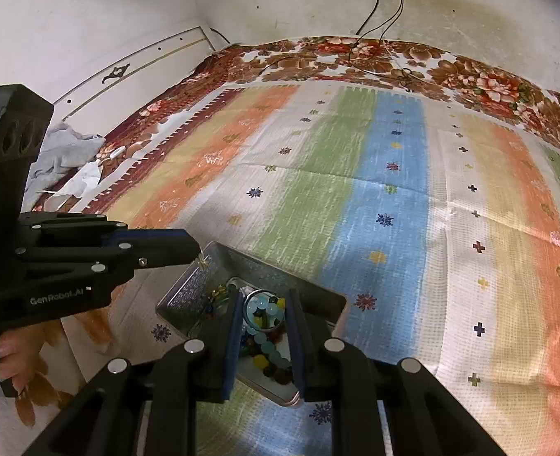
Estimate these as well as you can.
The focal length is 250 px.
The surface at (x=460, y=196) is more remote from the camera than the surface at (x=449, y=350) by 126 mm.
The 3D distance between the surface at (x=201, y=297) and the surface at (x=395, y=265) comes to 213 mm.
The camera sees the surface at (x=395, y=265) at a depth of 261 mm.
The surface at (x=195, y=41) is at a depth of 985 mm.
